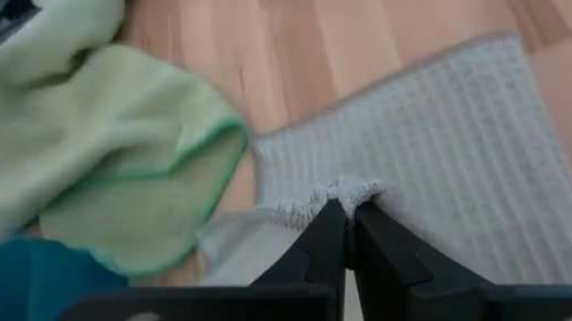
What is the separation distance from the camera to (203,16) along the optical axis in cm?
30.8

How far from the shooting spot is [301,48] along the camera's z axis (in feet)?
0.824

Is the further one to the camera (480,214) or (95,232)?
(95,232)

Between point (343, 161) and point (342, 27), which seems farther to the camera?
point (342, 27)

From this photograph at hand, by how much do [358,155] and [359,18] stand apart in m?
0.098

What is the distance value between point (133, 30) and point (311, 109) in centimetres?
21.4

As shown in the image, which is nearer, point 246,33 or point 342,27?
point 342,27

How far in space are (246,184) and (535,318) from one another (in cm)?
20.9

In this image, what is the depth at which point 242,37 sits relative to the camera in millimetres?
279

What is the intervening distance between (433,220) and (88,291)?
0.204 metres

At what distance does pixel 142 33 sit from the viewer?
1.103 feet

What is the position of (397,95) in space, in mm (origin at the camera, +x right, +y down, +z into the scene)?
(66, -39, 209)

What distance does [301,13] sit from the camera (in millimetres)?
261

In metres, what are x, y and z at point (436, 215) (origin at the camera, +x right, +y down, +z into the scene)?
(0.076, 0.028, 0.178)

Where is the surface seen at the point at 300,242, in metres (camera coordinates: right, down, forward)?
(0.003, 0.017, 0.076)

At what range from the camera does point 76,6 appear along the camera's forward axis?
0.316 m

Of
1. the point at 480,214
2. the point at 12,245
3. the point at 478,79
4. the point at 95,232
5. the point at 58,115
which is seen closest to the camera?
the point at 480,214

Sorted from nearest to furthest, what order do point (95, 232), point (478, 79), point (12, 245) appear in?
point (478, 79) → point (12, 245) → point (95, 232)

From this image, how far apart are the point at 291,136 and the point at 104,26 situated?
215mm

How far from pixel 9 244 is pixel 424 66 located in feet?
0.858

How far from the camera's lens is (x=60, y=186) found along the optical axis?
0.275 metres

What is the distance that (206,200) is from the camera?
9.57 inches

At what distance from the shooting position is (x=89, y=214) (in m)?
0.282
